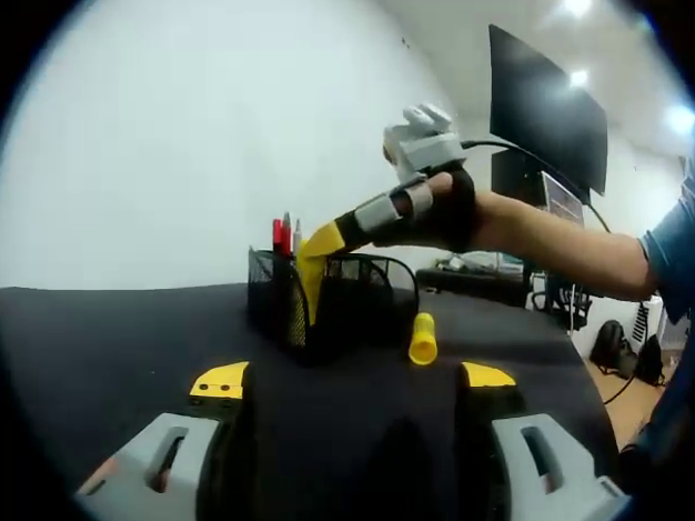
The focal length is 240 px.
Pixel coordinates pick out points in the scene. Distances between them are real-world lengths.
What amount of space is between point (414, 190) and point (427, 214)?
0.028 meters

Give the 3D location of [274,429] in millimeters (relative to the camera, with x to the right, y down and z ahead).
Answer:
(-47, 107, 116)

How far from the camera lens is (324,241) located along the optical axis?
20.5 cm

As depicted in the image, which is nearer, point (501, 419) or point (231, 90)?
point (501, 419)

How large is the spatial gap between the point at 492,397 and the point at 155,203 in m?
0.585

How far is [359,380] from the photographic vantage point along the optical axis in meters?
0.190

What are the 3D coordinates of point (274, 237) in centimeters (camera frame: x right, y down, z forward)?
(-7.9, -2.5, 24.7)

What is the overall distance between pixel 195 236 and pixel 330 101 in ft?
2.054

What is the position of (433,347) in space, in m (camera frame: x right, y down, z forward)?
(0.087, 0.088, 0.217)

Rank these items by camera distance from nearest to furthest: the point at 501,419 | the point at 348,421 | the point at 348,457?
the point at 501,419
the point at 348,457
the point at 348,421

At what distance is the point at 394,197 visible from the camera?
0.603ft

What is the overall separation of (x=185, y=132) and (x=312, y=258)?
47.7 cm

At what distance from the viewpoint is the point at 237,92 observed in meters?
0.452

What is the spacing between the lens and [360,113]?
0.818 meters

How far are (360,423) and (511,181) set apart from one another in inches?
50.00

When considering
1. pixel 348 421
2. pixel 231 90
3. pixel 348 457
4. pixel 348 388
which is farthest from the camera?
pixel 231 90

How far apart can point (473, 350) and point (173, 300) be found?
0.485 m

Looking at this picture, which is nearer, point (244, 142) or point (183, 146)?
point (183, 146)

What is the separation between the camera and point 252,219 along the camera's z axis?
56.7 centimetres

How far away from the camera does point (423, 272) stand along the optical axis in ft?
4.458

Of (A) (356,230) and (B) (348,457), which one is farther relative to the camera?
(A) (356,230)

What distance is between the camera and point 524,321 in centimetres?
35.8

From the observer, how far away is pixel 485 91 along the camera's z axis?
1.389 meters
